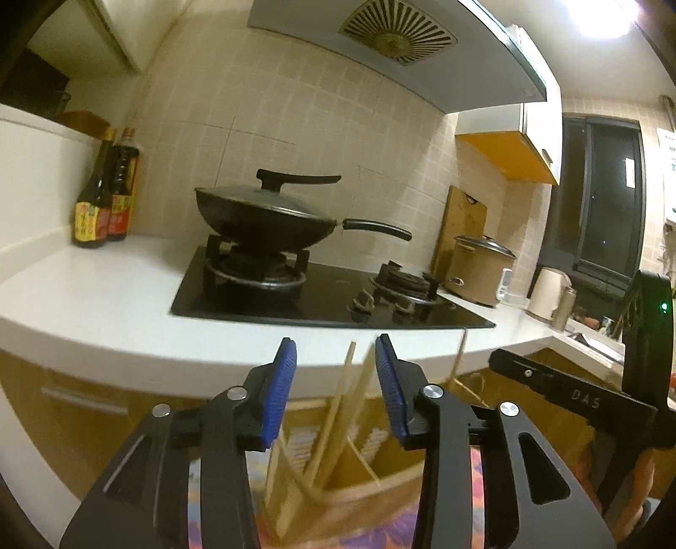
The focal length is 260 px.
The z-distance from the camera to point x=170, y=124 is 54.7 centimeters.
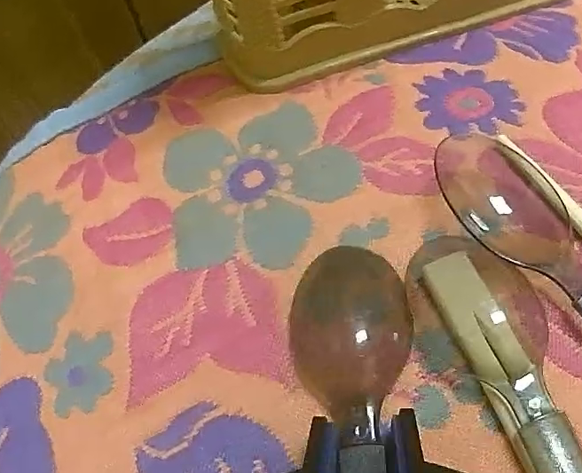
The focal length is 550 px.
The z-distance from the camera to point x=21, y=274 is 18.8 centimeters.
